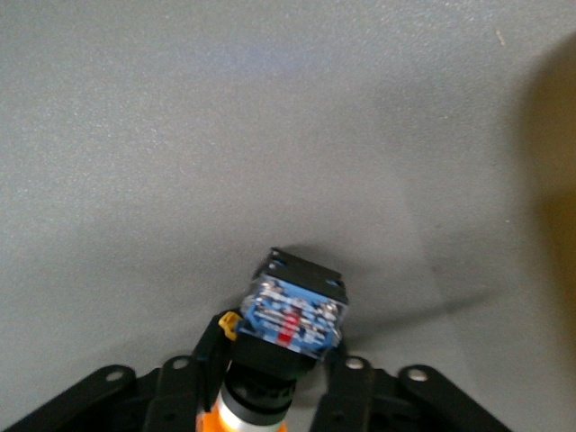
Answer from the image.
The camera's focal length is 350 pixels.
- the point at <405, 32> camera distance: 125 mm
- range to the point at <152, 93>: 134 mm
- the point at <524, 150> z distance from camera: 132 mm
- estimated depth of the point at <478, 236>: 142 mm
- the point at <261, 199> depth value: 142 mm
